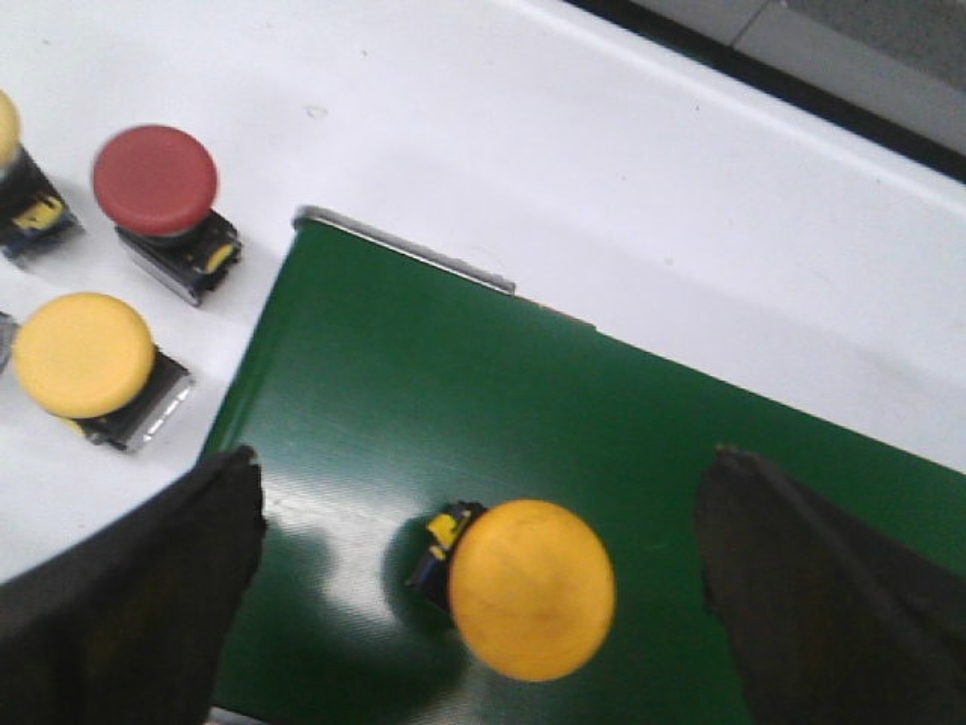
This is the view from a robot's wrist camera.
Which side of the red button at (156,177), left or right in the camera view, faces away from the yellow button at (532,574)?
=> left
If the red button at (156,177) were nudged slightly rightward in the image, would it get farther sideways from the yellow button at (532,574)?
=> no
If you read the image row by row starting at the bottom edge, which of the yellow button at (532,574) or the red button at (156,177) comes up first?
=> the yellow button
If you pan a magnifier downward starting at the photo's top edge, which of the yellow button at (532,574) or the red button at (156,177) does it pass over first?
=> the red button
